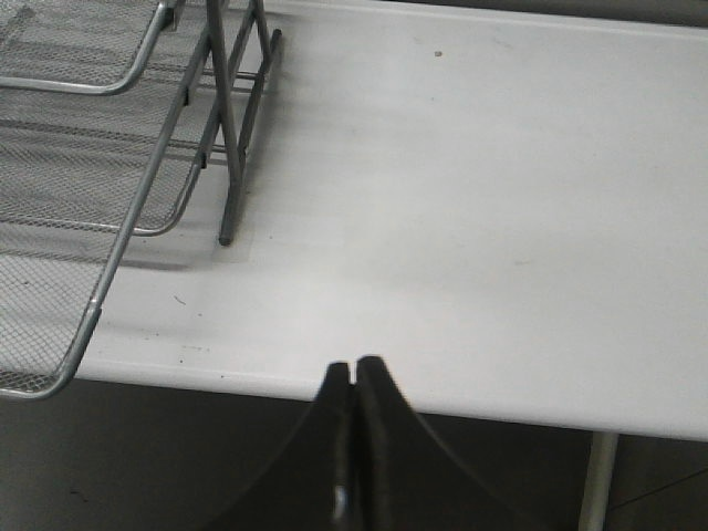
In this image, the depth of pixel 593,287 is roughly 44 cm.
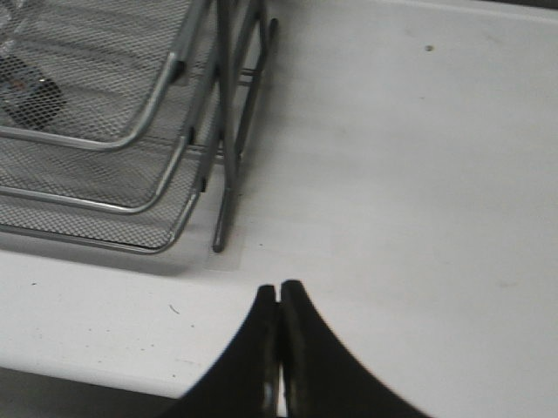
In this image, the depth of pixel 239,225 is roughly 38 cm.
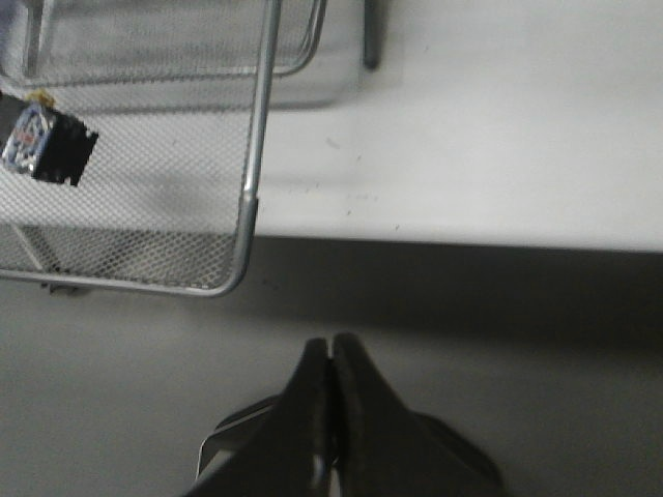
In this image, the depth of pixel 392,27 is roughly 34 cm.
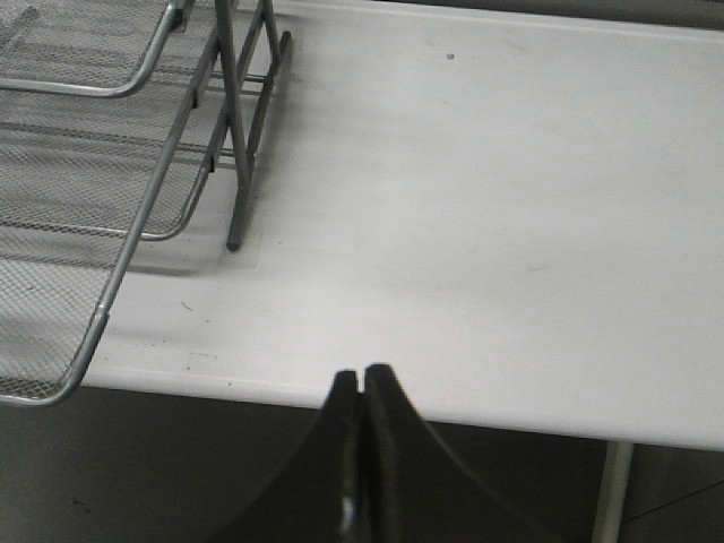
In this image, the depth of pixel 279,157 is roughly 51 cm.
